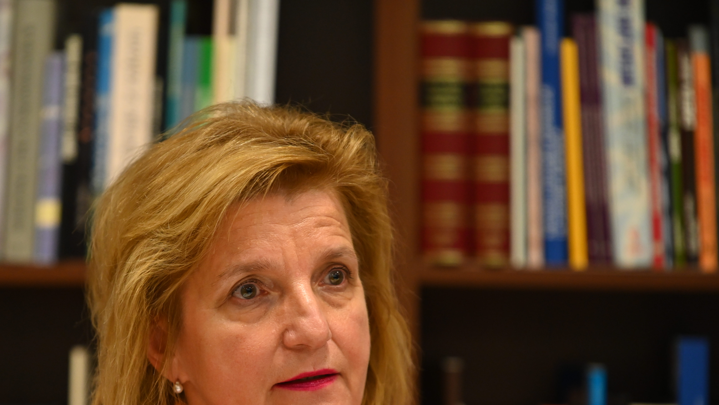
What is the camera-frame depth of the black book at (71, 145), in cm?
508.8
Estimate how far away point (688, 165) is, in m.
5.08
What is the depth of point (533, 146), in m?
5.17
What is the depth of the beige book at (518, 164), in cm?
508.8
